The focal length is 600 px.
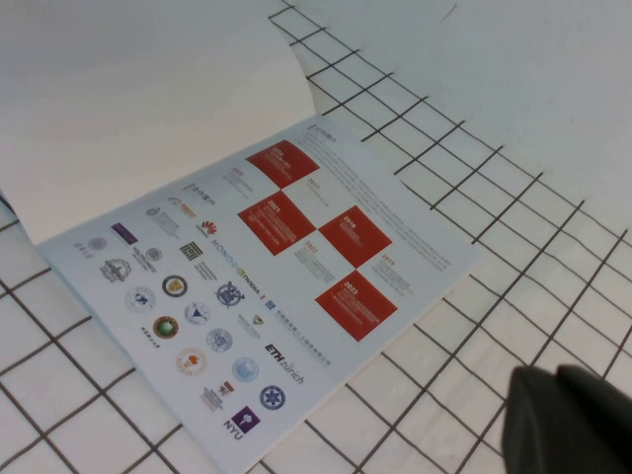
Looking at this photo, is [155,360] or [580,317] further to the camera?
[580,317]

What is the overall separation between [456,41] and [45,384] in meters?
0.477

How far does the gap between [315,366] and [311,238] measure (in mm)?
114

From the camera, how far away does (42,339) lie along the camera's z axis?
15.23 inches

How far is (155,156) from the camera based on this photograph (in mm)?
496

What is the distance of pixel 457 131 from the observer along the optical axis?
0.617m

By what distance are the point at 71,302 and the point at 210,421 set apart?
0.125 metres

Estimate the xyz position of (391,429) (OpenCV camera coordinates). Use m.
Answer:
(0.052, 0.120, 0.404)

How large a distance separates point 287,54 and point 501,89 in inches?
8.33

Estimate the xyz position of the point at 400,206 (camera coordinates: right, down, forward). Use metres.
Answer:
(0.076, -0.038, 0.532)

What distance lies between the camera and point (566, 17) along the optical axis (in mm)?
518

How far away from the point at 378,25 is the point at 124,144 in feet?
1.027

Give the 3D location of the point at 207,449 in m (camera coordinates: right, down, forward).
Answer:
(-0.065, 0.122, 0.368)

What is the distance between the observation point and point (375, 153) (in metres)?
0.570

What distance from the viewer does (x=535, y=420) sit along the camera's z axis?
9.7 centimetres

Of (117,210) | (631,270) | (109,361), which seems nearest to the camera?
(109,361)

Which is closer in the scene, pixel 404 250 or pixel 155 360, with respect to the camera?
pixel 155 360

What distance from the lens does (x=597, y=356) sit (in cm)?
48.4

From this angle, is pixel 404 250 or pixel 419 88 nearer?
pixel 404 250

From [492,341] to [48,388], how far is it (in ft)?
1.039

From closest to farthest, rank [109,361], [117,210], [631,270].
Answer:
1. [109,361]
2. [117,210]
3. [631,270]

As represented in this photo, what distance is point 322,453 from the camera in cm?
38.3

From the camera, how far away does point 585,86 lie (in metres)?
0.540
